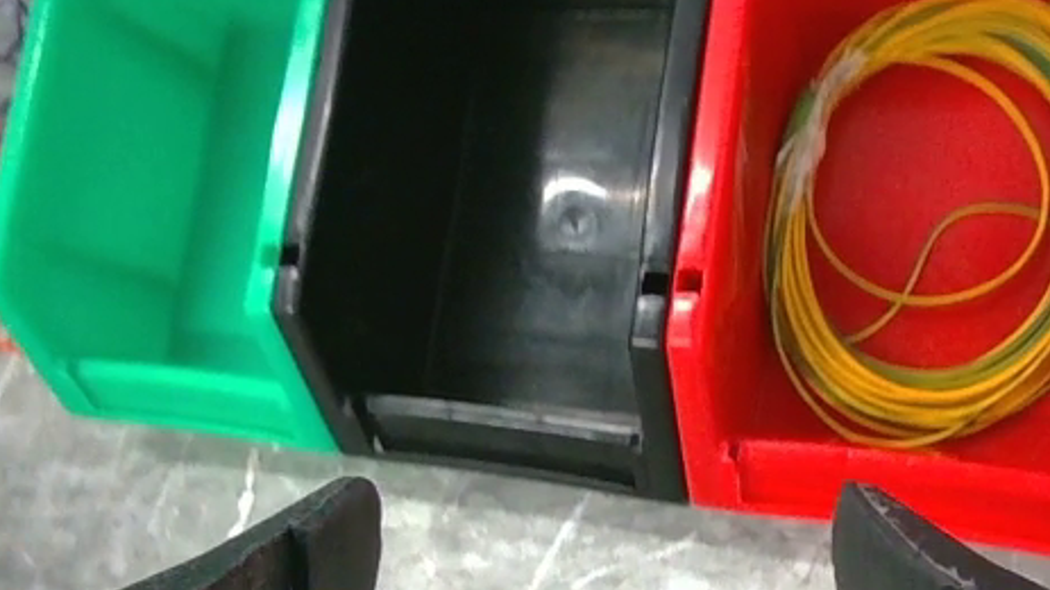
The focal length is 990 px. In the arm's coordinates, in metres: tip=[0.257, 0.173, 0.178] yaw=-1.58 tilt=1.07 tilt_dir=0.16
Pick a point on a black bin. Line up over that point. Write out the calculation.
Black bin: at (472, 280)
Going straight down, the gripper lands at: (792, 529)
Offset right in the image ~ -0.113 m
Offset up in the image ~ 0.090 m
Image right, in the arm's axes = (cos(yaw), sin(yaw)) = (cos(-1.58), sin(-1.58)) = (-0.009, -1.000)
Image up, in the arm's axes = (-sin(yaw), cos(yaw)) = (1.000, -0.009)
Move = offset right * image right + offset up * image up = -0.113 * (-0.009, -1.000) + 0.090 * (1.000, -0.009) = (0.091, 0.112) m
New position = tip + move = (0.257, 0.173) + (0.091, 0.112) = (0.348, 0.285) m
Length of the move = sqrt(0.091**2 + 0.112**2) = 0.144 m
Already lined up (within 0.02 m)? 0.144 >= 0.02, so no
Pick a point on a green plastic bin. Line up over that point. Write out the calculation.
Green plastic bin: at (146, 162)
Going straight down, the gripper lands at: (792, 529)
Offset right in the image ~ -0.237 m
Offset up in the image ~ 0.140 m
Image right, in the arm's axes = (cos(yaw), sin(yaw)) = (cos(-1.58), sin(-1.58)) = (-0.009, -1.000)
Image up, in the arm's axes = (-sin(yaw), cos(yaw)) = (1.000, -0.009)
Move = offset right * image right + offset up * image up = -0.237 * (-0.009, -1.000) + 0.140 * (1.000, -0.009) = (0.142, 0.236) m
New position = tip + move = (0.257, 0.173) + (0.142, 0.236) = (0.399, 0.409) m
Length of the move = sqrt(0.142**2 + 0.236**2) = 0.275 m
Already lined up (within 0.02 m)? 0.275 >= 0.02, so no
